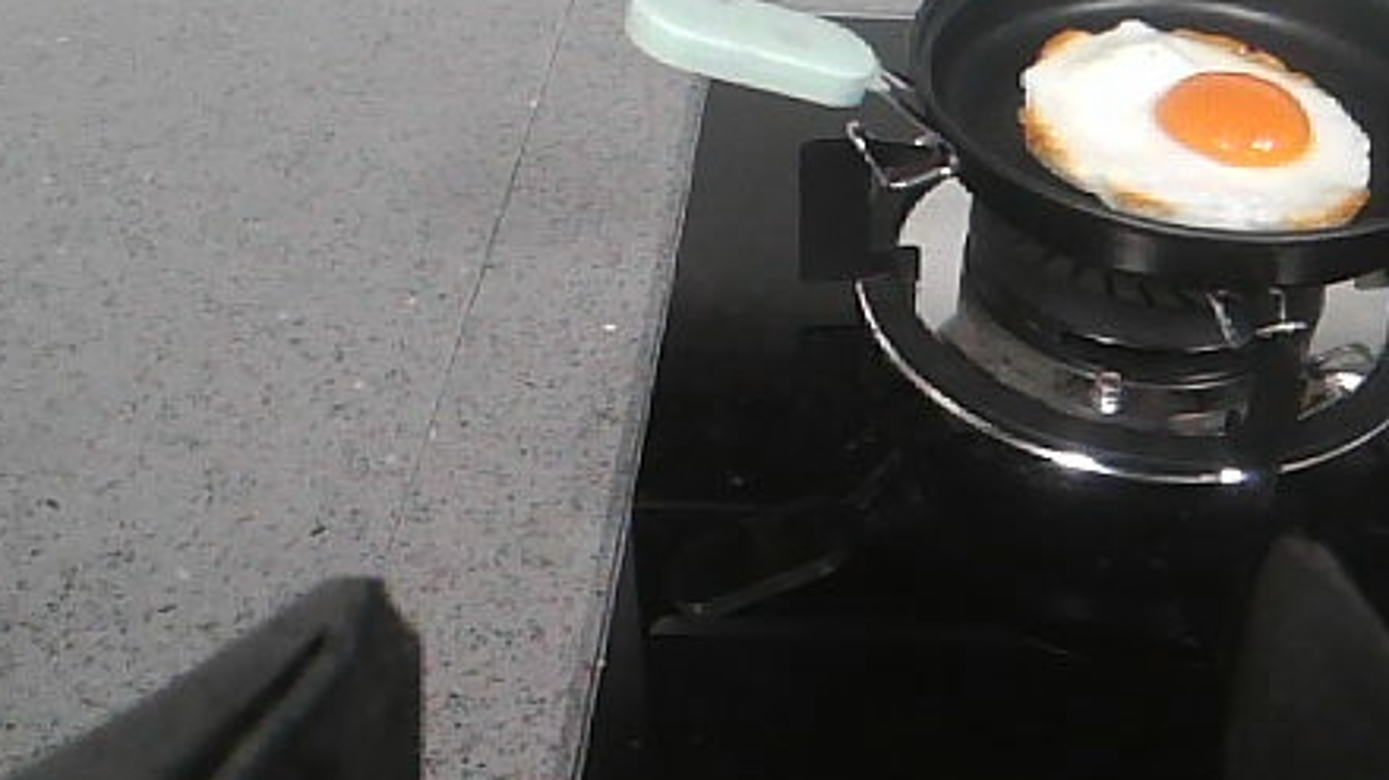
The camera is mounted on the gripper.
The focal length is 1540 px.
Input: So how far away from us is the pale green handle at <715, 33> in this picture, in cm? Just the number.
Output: 37.9
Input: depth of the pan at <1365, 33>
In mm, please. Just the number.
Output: 465
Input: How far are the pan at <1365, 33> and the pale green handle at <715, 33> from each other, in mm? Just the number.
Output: 206
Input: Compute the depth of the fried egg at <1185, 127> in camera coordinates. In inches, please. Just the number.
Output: 16.6
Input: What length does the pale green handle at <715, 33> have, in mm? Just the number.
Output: 64
